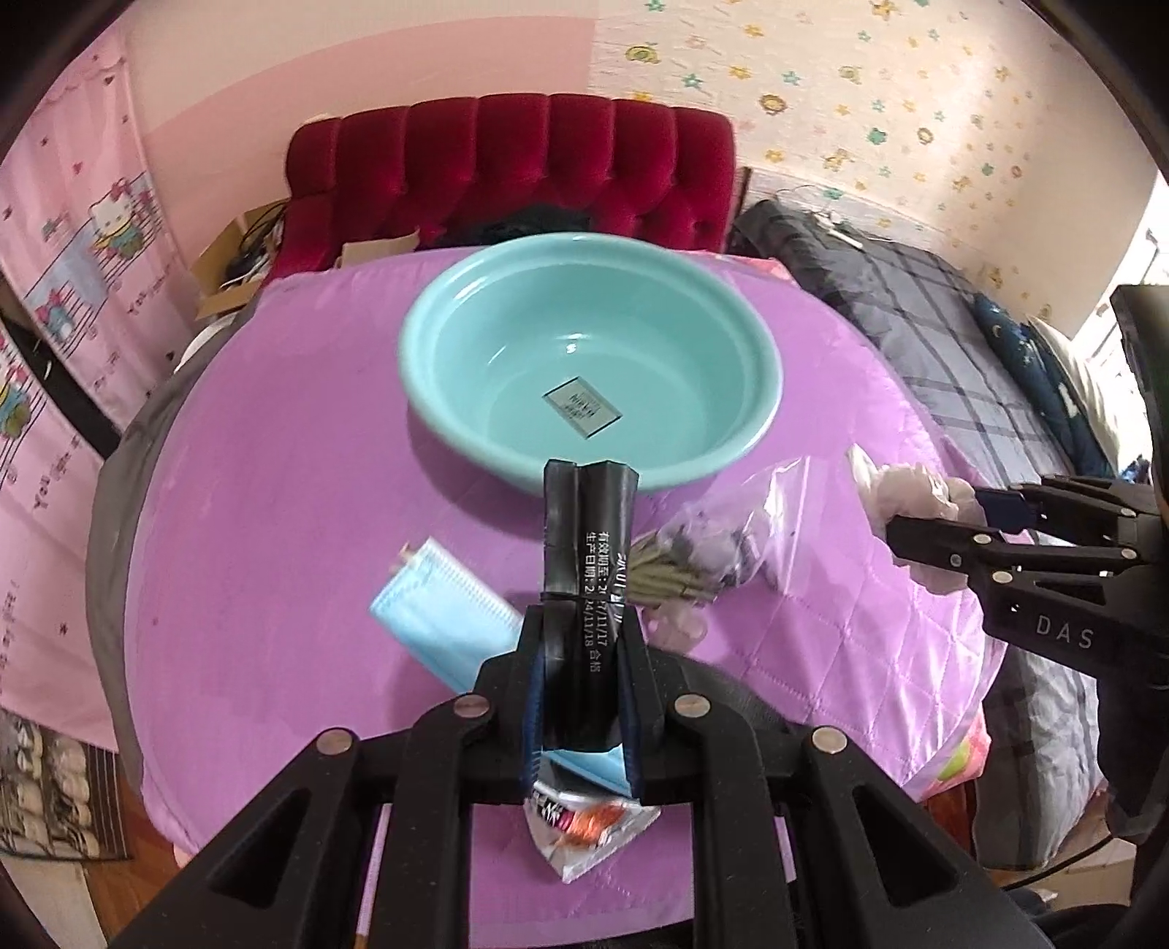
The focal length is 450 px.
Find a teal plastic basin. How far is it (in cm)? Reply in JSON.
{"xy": [574, 347], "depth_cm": 40.5}
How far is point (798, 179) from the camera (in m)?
1.070
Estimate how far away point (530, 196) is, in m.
0.965
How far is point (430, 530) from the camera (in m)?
0.313
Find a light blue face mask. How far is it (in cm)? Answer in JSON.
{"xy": [436, 607], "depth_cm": 20.1}
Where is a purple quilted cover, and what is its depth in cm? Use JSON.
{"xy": [298, 469], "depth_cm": 32.3}
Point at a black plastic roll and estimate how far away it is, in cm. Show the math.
Location: (586, 502)
Edges: (545, 605), (624, 607)
Size in the image = √((624 - 545)² + (607 - 605)²) = 79 px
True size ≈ 2.0 cm
Distance = focal length × true size / size in the image = 450 × 2.0 / 79 = 11.4 cm
